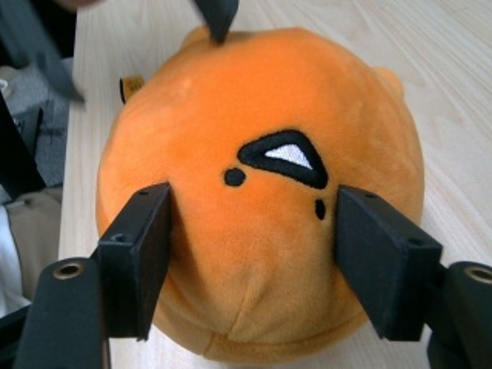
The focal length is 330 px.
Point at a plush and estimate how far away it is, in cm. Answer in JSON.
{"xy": [266, 120], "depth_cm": 9.1}
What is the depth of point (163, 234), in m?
0.085
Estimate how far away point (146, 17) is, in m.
0.346
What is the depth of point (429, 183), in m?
0.185
